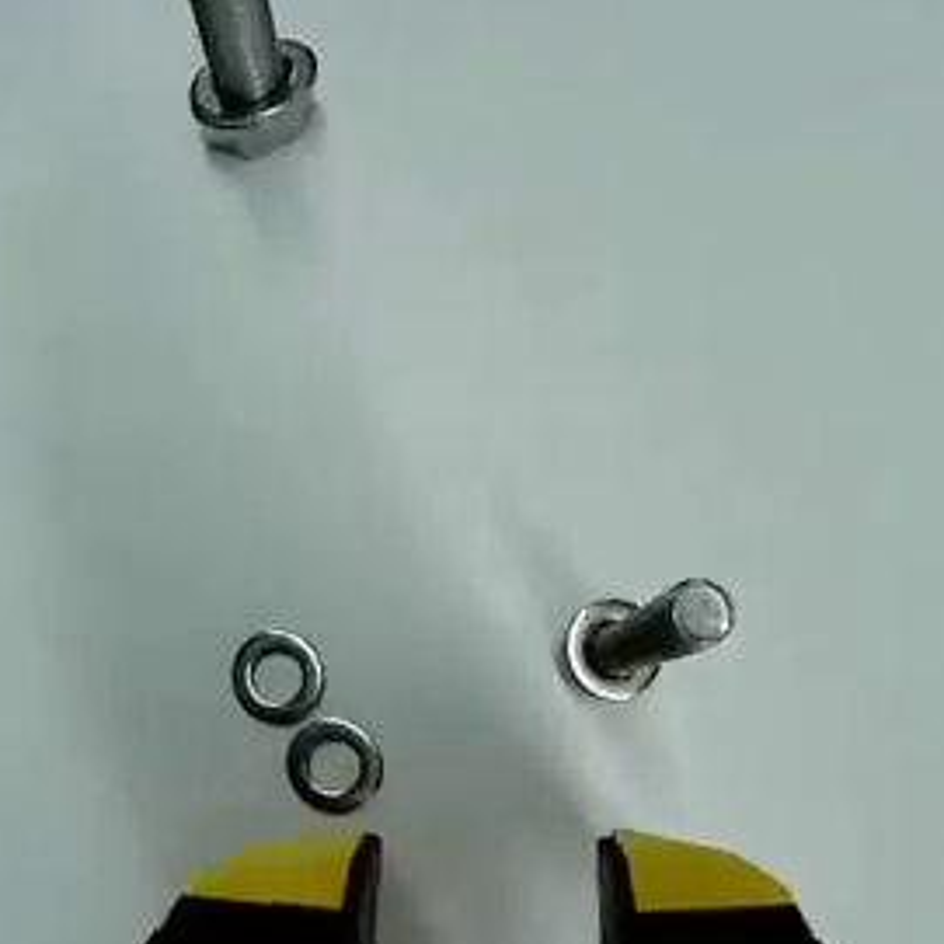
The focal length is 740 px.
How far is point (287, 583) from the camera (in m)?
0.153
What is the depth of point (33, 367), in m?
0.168
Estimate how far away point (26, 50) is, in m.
0.209
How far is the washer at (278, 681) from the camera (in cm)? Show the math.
Actual span ≈ 1.9 cm
Opposite edges: (278, 632), (278, 722)
Span in pixels = 722 − 632 = 90 px
Depth = focal length × actual span ÷ span in pixels = 740 × 1.9 ÷ 90 = 15.6 cm
